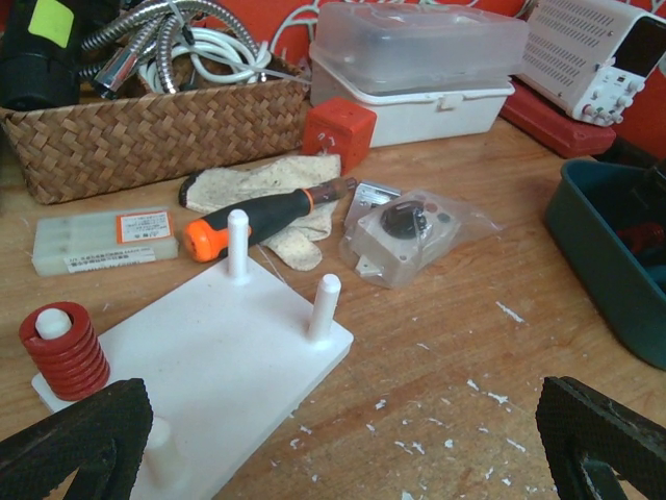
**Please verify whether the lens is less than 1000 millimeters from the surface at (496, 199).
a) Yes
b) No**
a

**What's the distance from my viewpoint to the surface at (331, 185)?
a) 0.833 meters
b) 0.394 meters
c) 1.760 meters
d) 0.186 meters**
b

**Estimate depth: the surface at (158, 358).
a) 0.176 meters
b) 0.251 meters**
b

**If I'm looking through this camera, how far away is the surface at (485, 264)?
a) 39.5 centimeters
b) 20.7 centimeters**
a

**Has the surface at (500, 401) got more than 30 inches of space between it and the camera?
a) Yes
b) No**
b

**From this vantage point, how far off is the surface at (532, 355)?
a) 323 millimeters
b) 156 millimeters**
a

